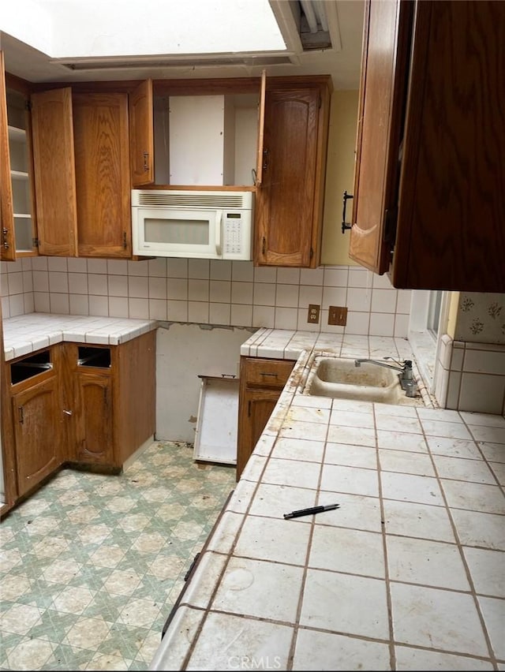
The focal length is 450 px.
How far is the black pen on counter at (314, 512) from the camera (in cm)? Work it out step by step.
Edges: (283, 517), (340, 505)
Actual span ≈ 11.3 cm
Apparent span = √((340 - 283)² + (517 - 505)²) = 58 px
Distance from the camera = focal length × actual span / apparent span = 450 × 11.3 / 58 = 87.7 cm
